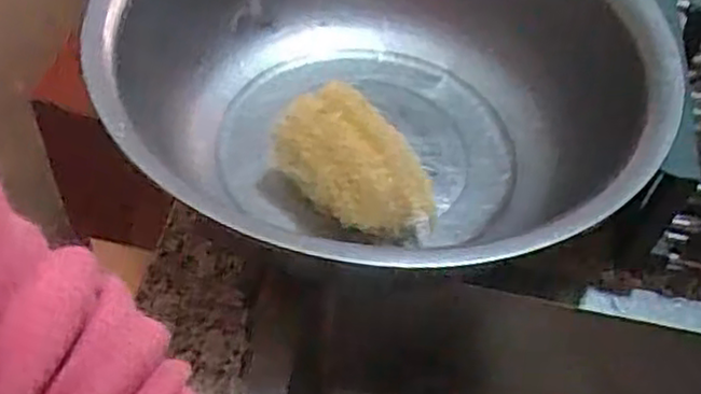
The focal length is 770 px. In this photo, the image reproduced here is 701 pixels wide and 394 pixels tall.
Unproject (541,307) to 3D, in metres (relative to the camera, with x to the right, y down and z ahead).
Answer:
(0.119, 0.071, 0.486)

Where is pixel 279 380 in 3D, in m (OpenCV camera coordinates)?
(-0.052, 0.133, 0.546)

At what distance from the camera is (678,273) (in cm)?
48.2

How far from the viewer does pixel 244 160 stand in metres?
0.525

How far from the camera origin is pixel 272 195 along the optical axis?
51.4 cm

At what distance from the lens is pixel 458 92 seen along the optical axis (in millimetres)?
576

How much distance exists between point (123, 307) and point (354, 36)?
359 millimetres

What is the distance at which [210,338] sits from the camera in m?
0.455

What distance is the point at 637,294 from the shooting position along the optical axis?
0.477 metres

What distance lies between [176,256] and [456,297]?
0.590 feet

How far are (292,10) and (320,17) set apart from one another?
2.1cm

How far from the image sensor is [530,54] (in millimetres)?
539

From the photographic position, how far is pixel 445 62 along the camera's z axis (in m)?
0.579

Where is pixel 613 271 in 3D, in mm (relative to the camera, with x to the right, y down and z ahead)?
(160, 47, 480)

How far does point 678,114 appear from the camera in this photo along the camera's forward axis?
0.413 m
